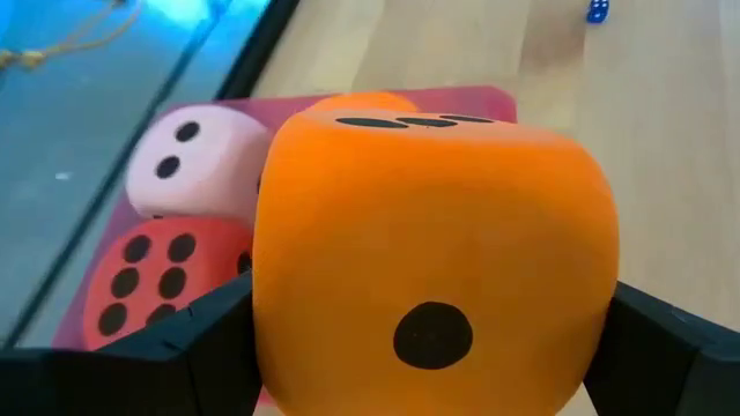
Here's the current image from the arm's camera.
What distance separates the orange die at (434, 254) from the camera? Give it in metres. Leave out the unit. -> 0.070
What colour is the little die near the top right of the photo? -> The little die near the top right is blue.
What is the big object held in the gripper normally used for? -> It is a die, which is normally rolled to get a random number in games.
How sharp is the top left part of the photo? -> Blurry and out of focus.
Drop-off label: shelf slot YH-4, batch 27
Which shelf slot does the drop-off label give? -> The label gives shelf slot YH-4.
